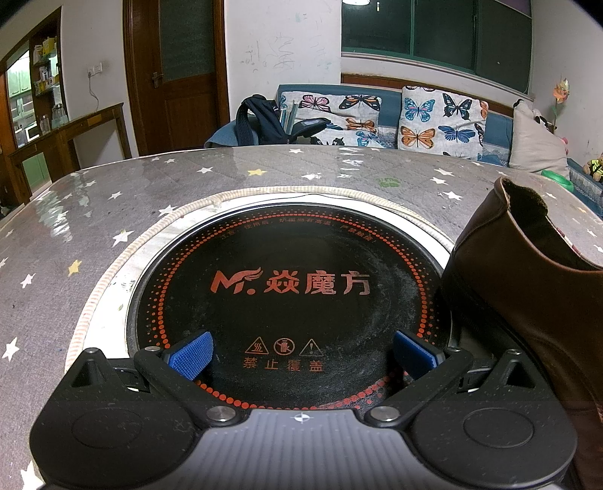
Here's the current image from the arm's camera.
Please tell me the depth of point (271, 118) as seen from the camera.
100.2 centimeters
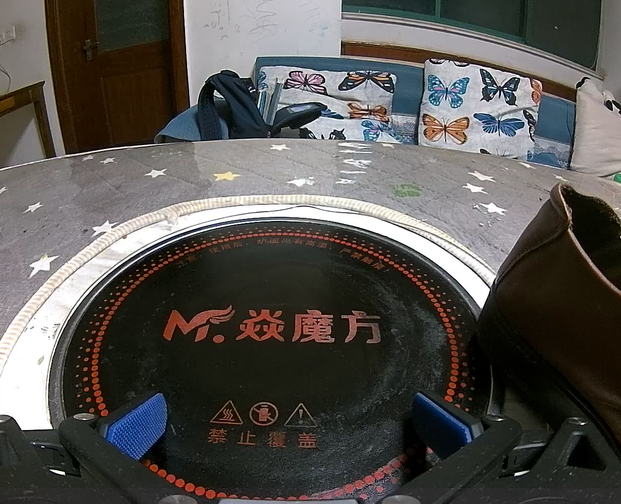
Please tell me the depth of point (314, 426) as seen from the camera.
13.9 centimeters
